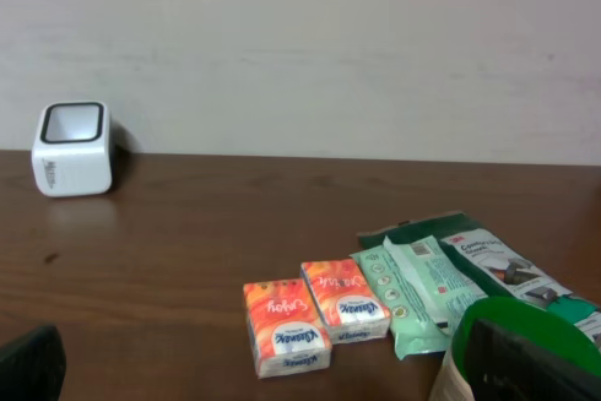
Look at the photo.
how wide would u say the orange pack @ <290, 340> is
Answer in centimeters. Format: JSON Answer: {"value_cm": 5.3}
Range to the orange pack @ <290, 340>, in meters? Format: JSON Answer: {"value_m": 0.277}
